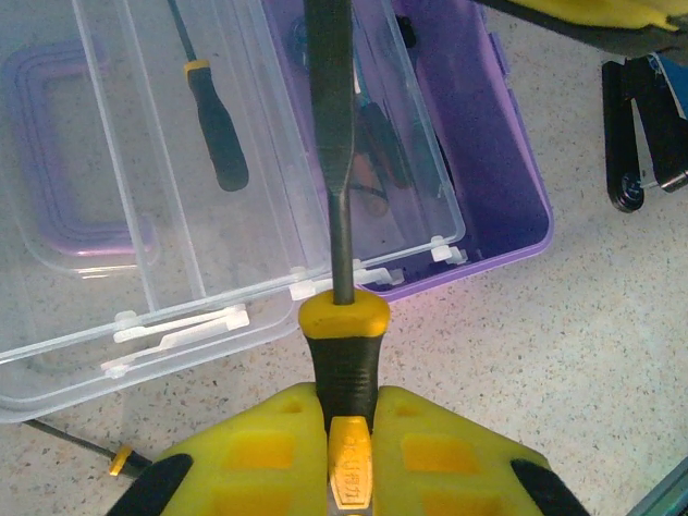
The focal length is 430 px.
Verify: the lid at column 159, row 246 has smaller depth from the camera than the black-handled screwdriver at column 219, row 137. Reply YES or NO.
NO

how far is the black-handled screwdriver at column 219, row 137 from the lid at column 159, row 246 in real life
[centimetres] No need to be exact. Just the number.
10

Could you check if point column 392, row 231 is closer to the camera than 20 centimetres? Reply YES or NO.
NO

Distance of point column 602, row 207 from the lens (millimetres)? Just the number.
394

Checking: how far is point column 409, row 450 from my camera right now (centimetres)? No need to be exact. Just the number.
7

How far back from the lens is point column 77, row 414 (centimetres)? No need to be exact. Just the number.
22

